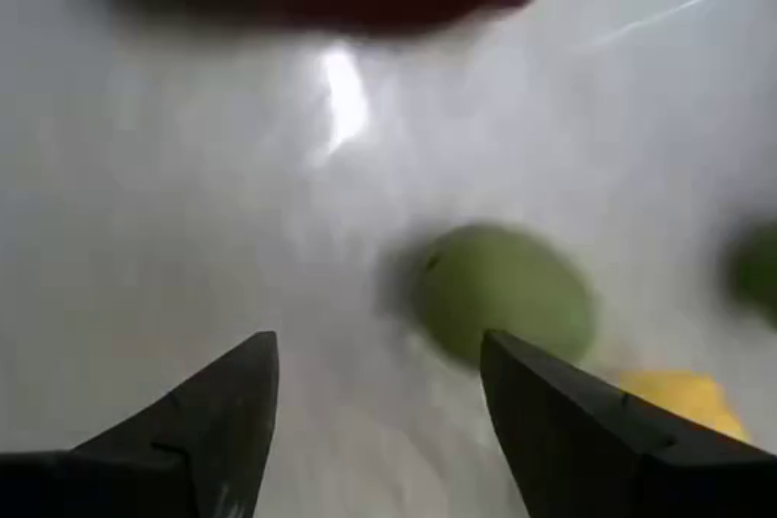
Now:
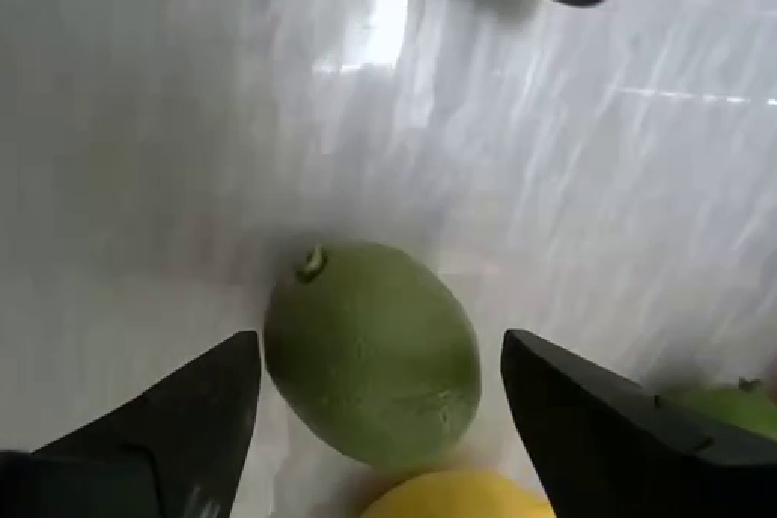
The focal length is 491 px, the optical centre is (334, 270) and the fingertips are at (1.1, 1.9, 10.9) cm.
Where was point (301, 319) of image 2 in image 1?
[443, 300]
